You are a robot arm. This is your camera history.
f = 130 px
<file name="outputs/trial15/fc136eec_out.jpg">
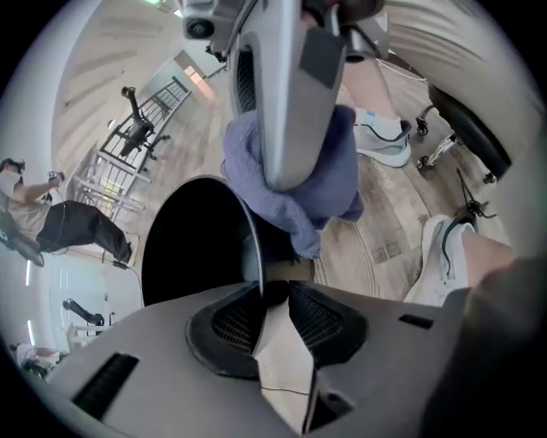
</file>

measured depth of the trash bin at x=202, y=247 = 0.189 m
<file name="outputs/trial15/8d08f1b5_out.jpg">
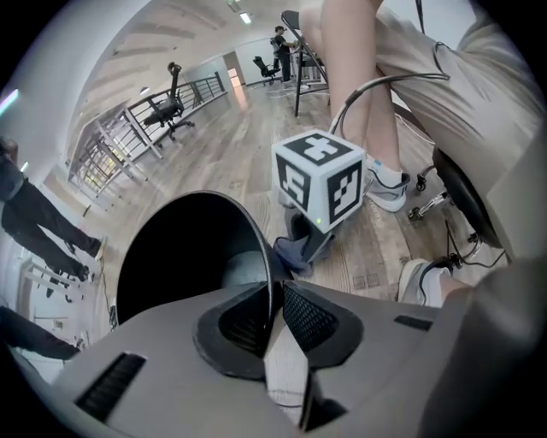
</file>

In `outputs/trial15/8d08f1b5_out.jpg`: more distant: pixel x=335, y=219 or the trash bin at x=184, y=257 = the trash bin at x=184, y=257
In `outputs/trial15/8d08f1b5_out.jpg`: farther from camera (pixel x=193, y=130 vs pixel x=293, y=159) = pixel x=193, y=130
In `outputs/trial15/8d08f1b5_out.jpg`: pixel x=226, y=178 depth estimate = 0.564 m
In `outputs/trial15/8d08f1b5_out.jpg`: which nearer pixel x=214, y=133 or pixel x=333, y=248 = pixel x=333, y=248
